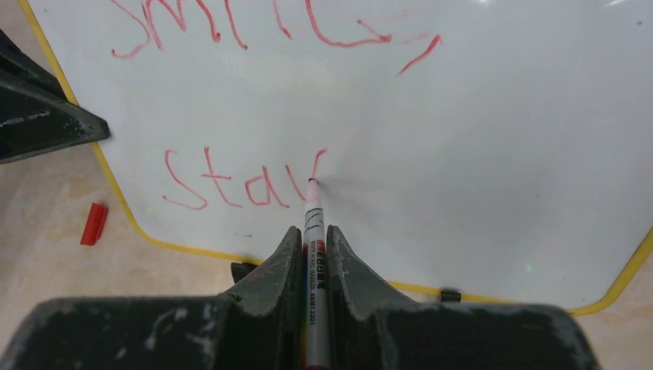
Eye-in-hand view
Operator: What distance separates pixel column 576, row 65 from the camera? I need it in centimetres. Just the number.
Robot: 15.2
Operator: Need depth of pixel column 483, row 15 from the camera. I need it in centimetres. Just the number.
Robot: 14.8
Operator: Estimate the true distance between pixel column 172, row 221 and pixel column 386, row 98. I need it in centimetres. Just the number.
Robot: 20.1
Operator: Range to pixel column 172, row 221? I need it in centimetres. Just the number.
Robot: 27.4
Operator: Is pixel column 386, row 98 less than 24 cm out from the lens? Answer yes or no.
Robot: yes
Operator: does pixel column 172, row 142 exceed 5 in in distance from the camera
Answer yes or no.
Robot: yes
